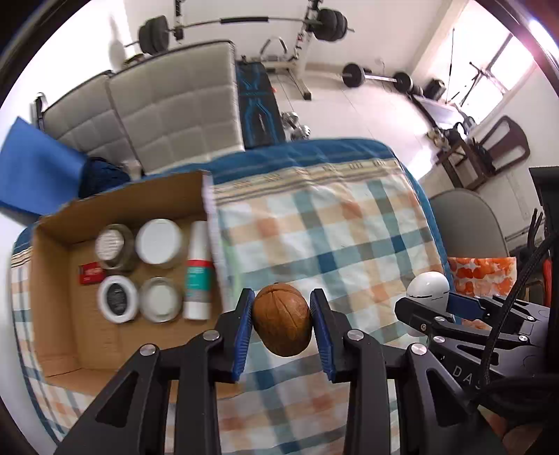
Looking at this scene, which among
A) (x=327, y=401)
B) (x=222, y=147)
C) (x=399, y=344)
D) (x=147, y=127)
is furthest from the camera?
(x=222, y=147)

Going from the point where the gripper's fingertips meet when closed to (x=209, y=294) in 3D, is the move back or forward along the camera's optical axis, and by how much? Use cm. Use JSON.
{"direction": "forward", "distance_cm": 13.8}

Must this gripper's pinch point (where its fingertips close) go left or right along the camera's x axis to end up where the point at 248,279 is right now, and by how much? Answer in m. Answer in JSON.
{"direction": "left", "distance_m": 0.046}

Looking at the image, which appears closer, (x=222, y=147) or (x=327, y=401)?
(x=327, y=401)

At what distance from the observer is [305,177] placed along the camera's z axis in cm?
35.1

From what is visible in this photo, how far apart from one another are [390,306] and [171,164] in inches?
31.86

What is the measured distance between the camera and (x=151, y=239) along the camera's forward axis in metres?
0.260

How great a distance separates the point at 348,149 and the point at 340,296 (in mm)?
269

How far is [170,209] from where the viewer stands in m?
0.288

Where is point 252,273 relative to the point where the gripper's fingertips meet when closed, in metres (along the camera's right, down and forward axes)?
(-0.041, 0.016, 0.176)

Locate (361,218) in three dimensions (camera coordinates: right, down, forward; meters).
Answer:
(0.139, -0.034, 0.347)

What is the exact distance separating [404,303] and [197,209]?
0.295 m

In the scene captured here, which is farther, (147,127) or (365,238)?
(147,127)

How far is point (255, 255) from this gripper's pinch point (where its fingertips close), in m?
0.188

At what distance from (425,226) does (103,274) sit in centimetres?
57.1

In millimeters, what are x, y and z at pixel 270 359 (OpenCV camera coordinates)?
(-15, 171, 269)

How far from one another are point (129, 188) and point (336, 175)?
1.065ft

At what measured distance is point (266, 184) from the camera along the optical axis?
0.346 meters

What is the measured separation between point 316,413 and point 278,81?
2152mm

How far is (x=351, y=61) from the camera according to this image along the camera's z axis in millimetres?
1607

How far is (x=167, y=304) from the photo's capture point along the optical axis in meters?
0.253

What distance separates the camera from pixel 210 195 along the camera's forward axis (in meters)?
0.224

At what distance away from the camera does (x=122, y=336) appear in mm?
242

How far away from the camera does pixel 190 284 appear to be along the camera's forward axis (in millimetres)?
261

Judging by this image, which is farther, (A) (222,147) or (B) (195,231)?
(A) (222,147)

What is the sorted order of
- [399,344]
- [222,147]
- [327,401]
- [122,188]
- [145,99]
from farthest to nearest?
[222,147] > [145,99] > [399,344] > [327,401] > [122,188]

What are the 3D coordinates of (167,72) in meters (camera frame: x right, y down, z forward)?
(-0.315, -0.461, 0.399)
